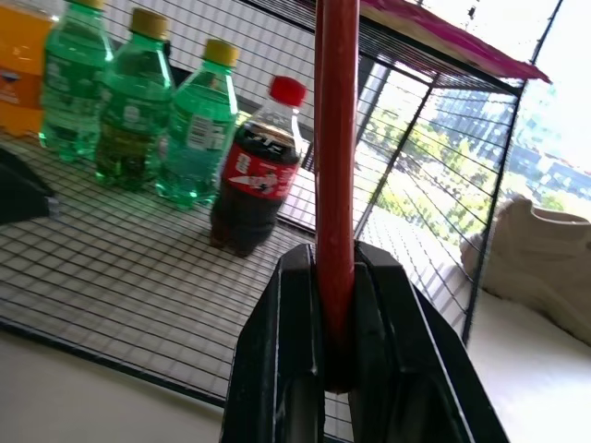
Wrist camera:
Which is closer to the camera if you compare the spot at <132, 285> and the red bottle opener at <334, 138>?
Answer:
red bottle opener at <334, 138>
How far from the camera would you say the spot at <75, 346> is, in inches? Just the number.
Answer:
7.6
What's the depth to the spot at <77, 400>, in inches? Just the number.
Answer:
6.8
